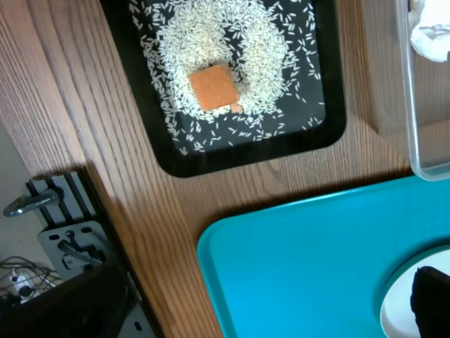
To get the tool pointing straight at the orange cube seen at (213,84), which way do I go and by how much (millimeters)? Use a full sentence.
Aiming the tool tip at the orange cube seen at (213,84) without moving forward requires 51 millimeters left and 19 millimeters up.
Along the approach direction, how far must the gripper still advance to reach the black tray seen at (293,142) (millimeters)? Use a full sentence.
Only counting the approach direction, the black tray seen at (293,142) is forward of the fingertip plane by 237 millimeters.
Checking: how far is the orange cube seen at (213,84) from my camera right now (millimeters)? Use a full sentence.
Looking through the camera, the orange cube seen at (213,84) is about 281 millimeters away.
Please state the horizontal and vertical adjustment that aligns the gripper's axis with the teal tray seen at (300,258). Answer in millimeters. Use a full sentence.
The alignment correction needed for the teal tray seen at (300,258) in the tool frame is 40 millimeters right and 203 millimeters down.
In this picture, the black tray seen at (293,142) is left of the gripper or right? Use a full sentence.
From the hand's current position, the black tray seen at (293,142) is to the right.
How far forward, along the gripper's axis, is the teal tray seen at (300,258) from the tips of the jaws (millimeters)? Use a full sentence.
To be level with the teal tray seen at (300,258), the gripper must still advance 232 millimeters.
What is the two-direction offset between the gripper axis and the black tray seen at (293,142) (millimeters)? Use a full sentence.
The sideways and vertical offset from the gripper's axis to the black tray seen at (293,142) is 27 millimeters right and 46 millimeters down.
